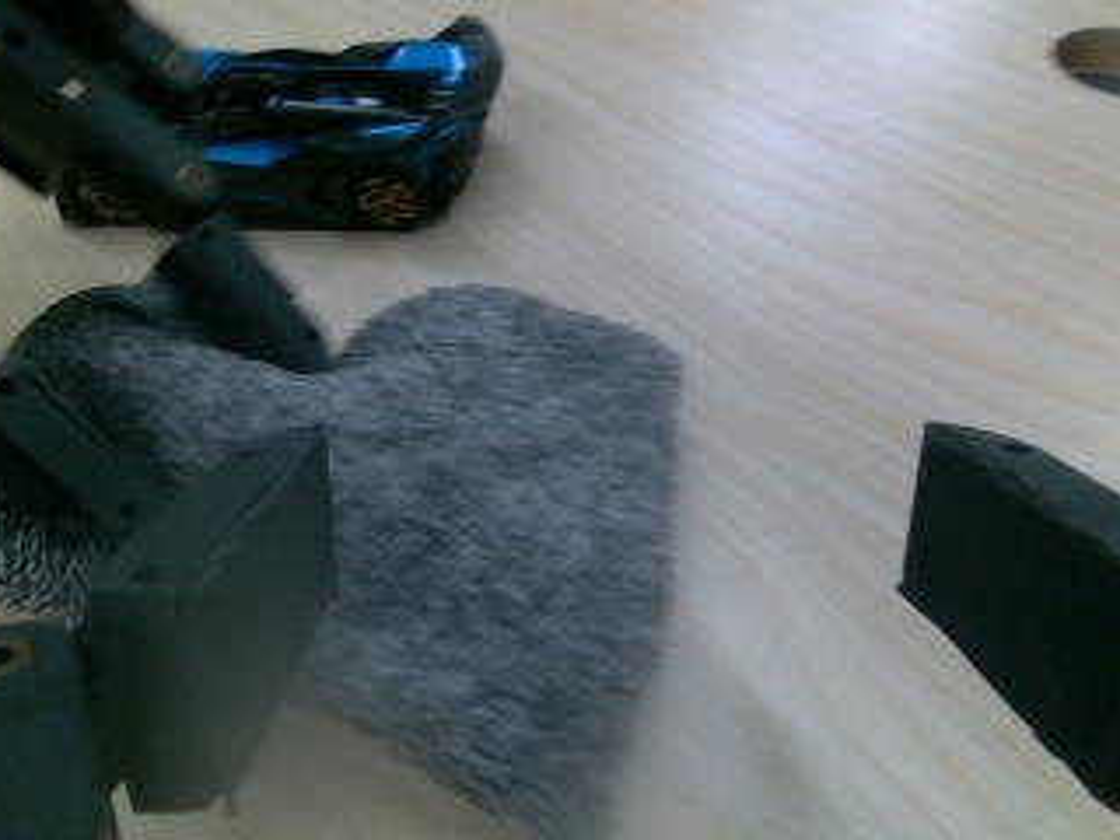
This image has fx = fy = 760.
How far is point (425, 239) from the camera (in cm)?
22.9
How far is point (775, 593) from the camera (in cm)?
15.7
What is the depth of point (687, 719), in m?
0.143
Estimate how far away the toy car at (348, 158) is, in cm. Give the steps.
True span ≈ 5.3 cm
Edges: (336, 55), (357, 225)
Span in the image = √((357 − 336)² + (225 − 55)²) = 171 px
Distance from the camera = focal length × true span / span in the image = 760 × 5.3 / 171 = 23.6 cm
